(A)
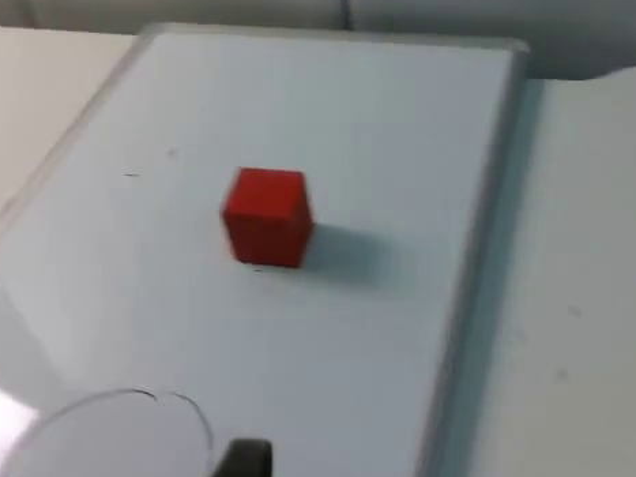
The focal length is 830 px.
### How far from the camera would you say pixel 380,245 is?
601 mm

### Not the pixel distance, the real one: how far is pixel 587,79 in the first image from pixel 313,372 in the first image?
431 mm

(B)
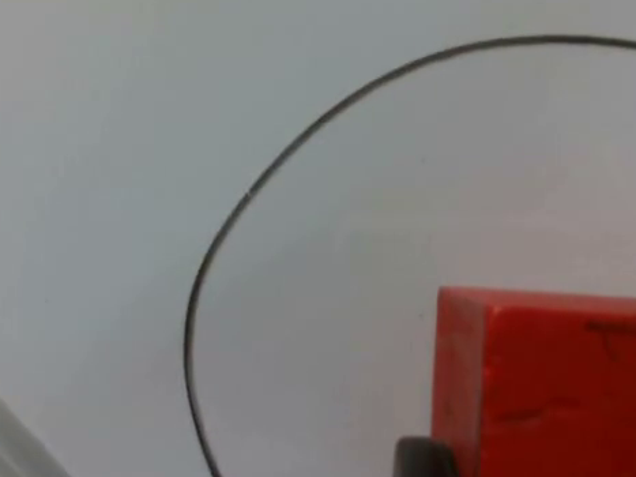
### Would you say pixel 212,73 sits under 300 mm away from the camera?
yep

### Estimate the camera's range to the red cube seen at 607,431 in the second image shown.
88 mm

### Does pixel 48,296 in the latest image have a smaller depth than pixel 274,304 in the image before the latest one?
yep

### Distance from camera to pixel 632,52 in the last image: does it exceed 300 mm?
nope

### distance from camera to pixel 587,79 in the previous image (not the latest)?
789 mm

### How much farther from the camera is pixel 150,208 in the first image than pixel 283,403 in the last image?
530 mm

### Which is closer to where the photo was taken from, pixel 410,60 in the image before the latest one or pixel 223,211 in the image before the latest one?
pixel 223,211 in the image before the latest one

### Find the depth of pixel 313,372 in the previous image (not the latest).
530 mm

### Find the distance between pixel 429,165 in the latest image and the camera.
143 mm

